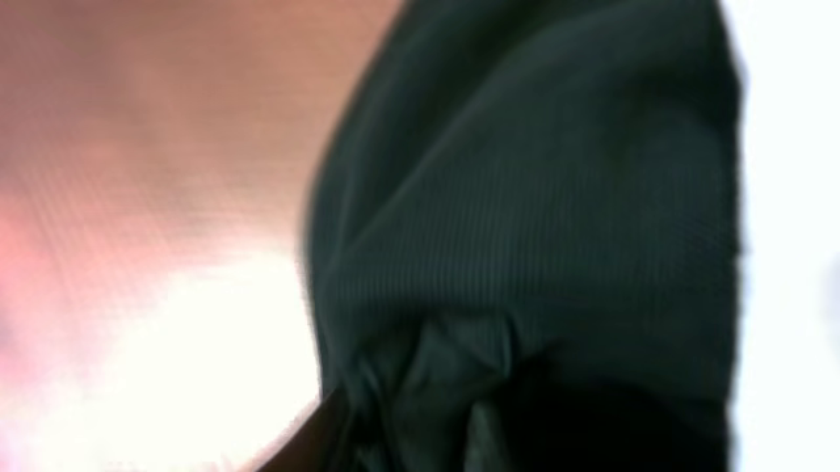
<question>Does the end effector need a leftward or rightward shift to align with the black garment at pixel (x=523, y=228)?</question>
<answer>right</answer>
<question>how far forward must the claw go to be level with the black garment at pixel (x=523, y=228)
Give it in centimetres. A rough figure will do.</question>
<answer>3 centimetres</answer>
